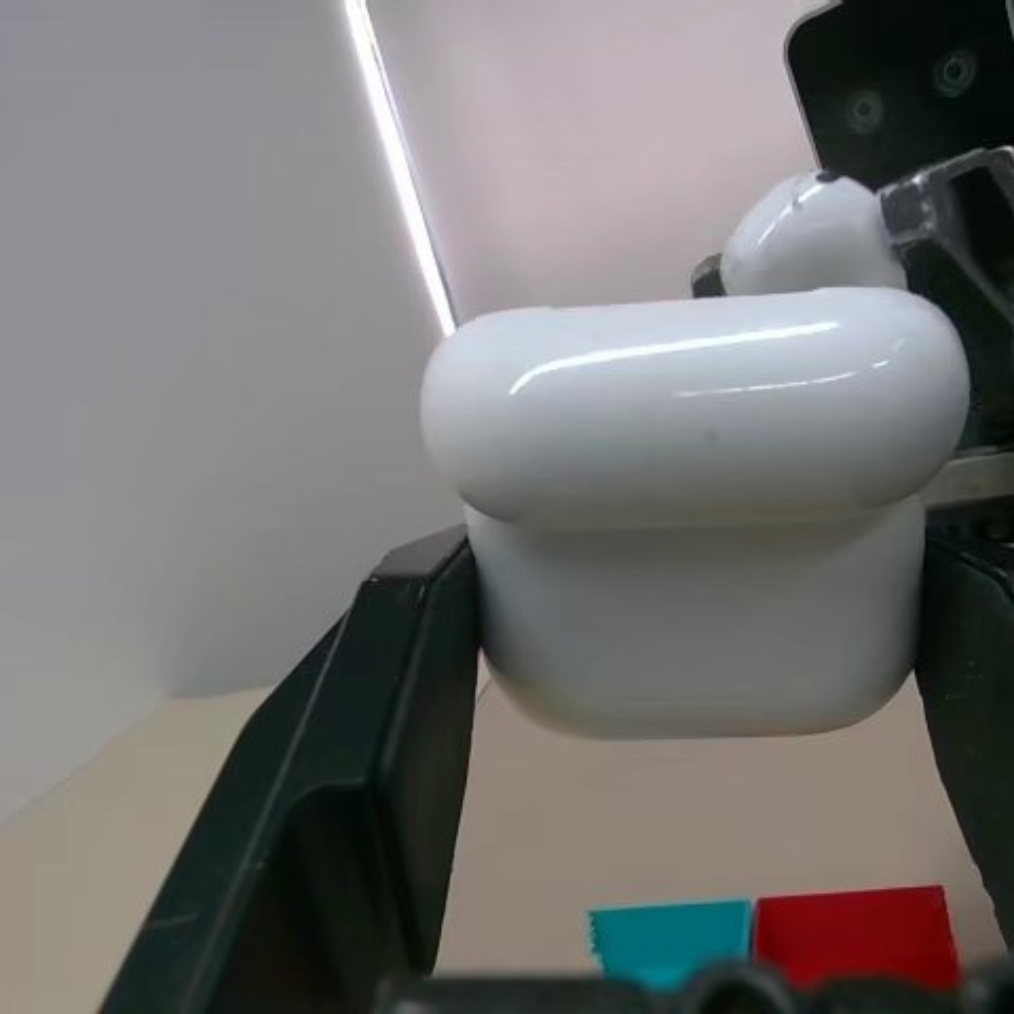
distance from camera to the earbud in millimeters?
The distance from the camera to the earbud is 105 mm.
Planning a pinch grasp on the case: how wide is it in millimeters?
To grasp the case, the gripper must open about 47 mm.
